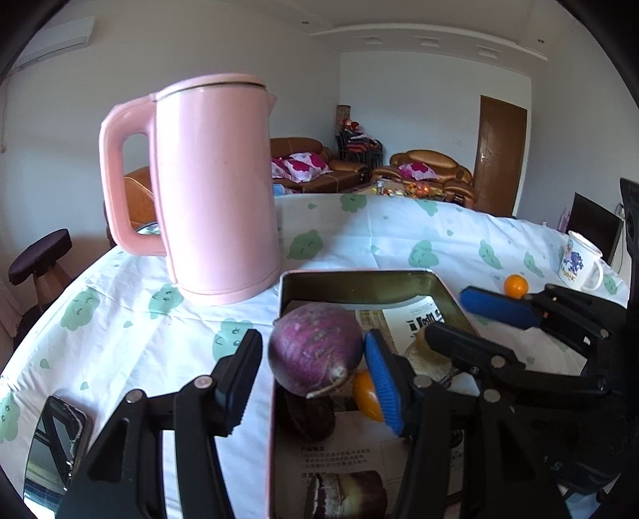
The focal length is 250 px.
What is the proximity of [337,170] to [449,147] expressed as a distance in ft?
6.736

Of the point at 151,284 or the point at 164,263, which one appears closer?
the point at 151,284

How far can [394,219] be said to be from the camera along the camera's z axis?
366mm

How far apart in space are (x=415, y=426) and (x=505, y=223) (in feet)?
1.621

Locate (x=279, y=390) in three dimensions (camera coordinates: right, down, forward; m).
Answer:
(-0.019, 0.066, 0.126)

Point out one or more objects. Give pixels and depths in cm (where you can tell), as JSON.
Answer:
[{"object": "phone", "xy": [52, 451]}, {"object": "purple passion fruit", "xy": [315, 353], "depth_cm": 9.9}, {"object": "tall pink kettle", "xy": [211, 184], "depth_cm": 19.4}, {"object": "pink-rimmed metal tray", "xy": [359, 281], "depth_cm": 22.9}, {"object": "mug", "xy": [578, 262]}]

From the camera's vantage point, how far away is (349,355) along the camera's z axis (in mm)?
102

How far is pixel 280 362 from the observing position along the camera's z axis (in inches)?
4.07

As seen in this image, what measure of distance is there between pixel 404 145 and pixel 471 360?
4.435 metres

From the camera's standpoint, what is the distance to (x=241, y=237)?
9.18 inches

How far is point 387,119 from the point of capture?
3.533 metres

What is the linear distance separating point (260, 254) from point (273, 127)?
127.39 inches

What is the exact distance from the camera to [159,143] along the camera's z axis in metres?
0.165

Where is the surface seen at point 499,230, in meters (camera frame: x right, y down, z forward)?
(0.355, -0.081, 0.360)

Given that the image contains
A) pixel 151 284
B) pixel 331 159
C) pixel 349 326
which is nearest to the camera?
pixel 349 326

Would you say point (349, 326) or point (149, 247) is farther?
point (149, 247)

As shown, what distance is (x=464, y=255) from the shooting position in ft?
1.130

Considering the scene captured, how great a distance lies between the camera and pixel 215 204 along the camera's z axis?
204 mm
